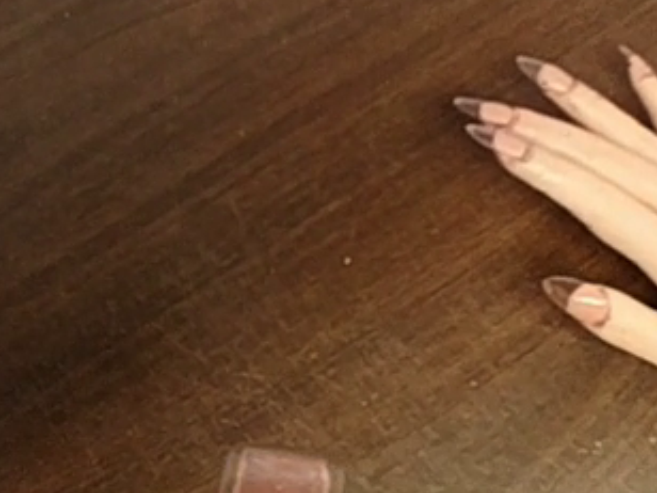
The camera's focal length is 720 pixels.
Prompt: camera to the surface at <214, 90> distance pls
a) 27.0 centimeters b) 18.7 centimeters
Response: a

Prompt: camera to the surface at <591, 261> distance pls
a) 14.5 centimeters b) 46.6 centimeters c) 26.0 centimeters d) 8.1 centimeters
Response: c

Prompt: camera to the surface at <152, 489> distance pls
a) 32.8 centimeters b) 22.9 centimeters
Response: b

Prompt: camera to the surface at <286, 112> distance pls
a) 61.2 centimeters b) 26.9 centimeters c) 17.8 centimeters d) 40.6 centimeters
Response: b

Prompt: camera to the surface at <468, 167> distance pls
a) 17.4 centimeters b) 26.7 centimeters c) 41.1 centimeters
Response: b

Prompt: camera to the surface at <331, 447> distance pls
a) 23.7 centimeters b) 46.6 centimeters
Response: a

